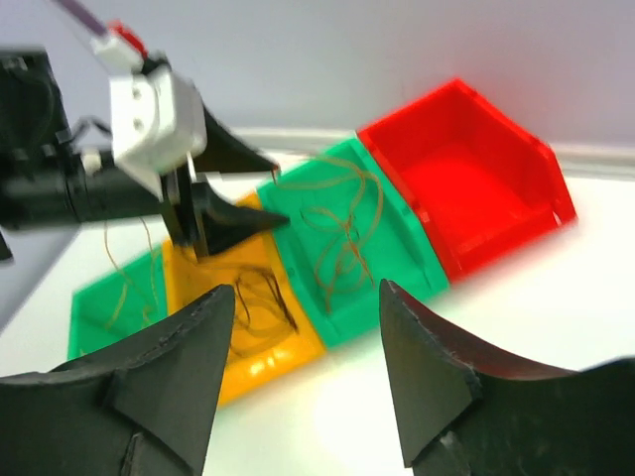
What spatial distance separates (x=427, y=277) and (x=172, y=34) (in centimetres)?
45.3

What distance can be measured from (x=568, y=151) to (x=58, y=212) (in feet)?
1.501

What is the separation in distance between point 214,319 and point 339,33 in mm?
377

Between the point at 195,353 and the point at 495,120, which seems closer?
the point at 195,353

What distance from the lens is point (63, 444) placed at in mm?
56

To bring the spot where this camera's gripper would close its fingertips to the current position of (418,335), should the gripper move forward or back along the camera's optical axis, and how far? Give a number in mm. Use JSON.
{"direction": "back", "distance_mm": 56}

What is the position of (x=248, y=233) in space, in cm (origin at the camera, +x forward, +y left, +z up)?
(33.8, 6.1, 0.6)

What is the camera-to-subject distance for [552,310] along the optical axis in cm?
31.9

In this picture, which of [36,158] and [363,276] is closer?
[36,158]

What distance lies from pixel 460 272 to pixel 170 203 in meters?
0.235

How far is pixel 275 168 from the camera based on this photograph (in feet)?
1.187

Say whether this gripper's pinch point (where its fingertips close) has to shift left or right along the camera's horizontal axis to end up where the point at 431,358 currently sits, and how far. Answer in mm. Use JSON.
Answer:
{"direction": "right", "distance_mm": 29}

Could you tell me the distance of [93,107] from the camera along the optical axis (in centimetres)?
65.5

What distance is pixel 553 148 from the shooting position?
406 millimetres

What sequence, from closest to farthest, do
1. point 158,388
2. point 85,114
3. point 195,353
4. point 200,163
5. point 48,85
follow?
point 158,388 → point 195,353 → point 48,85 → point 200,163 → point 85,114

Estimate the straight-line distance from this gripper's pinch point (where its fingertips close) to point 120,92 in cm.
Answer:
15.6

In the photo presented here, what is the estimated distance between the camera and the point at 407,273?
0.383 m

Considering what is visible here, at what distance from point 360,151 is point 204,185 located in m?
0.176

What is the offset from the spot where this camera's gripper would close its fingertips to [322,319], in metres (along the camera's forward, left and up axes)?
(0.185, -0.008, -0.048)

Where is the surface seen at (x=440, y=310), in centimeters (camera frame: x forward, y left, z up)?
(35.4, -10.9, -6.3)

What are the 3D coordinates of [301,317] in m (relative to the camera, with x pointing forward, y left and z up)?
(0.334, 0.016, -0.065)

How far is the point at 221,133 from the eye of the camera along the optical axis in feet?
1.016

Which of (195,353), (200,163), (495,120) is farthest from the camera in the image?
(495,120)

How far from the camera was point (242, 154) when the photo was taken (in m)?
0.331

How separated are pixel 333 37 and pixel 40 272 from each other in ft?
1.908

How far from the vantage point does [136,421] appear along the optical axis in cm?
7.2

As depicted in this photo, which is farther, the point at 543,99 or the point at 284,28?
the point at 284,28
